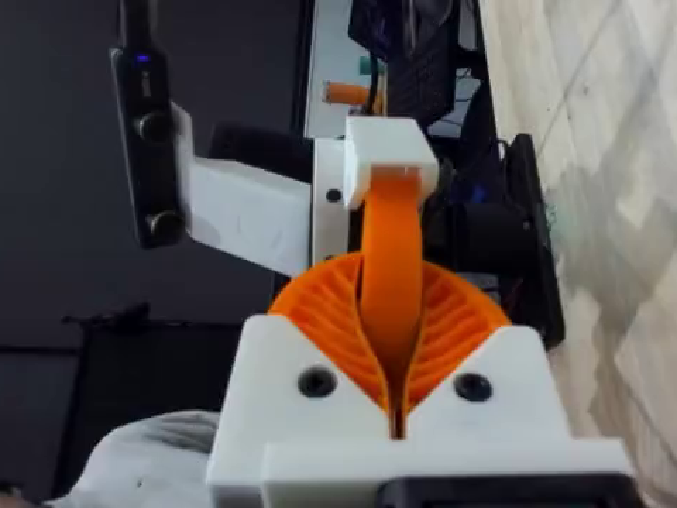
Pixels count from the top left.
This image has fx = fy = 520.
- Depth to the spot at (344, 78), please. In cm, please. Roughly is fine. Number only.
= 236
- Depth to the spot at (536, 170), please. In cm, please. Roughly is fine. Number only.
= 44
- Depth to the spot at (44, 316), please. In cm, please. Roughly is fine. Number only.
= 204
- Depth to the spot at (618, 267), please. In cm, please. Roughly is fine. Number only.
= 32
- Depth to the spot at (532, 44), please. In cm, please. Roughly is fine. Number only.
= 47
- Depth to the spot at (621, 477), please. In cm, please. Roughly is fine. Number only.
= 10
